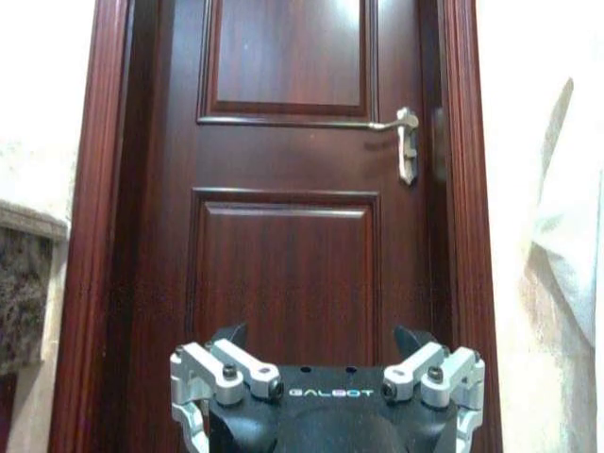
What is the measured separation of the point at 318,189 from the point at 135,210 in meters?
0.424

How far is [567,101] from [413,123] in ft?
1.103

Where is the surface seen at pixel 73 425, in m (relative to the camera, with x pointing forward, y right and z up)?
(0.548, -0.426, -0.268)

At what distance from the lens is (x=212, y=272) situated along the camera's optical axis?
0.710 metres

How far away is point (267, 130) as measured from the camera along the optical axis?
2.493 feet

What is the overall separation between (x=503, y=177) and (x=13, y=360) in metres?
0.968

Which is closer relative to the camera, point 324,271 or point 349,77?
point 324,271

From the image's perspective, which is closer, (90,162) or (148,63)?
(90,162)

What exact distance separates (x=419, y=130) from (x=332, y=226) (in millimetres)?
284

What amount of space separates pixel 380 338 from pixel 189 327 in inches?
17.30

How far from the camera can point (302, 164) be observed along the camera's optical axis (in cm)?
75.1

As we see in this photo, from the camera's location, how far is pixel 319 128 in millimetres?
764

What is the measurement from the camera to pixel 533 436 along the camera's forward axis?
1.906ft

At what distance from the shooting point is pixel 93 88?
2.082 ft

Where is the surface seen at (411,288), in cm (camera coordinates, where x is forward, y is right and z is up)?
(71.8, 24.7, -10.4)

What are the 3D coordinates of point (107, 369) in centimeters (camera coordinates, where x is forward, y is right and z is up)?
(59.8, -39.8, -20.9)

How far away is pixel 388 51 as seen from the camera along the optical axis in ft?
2.615

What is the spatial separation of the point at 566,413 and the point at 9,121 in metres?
1.208

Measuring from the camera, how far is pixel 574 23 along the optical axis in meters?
0.711

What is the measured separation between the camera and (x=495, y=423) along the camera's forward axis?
56.4 cm

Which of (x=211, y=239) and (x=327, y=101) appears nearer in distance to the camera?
(x=211, y=239)
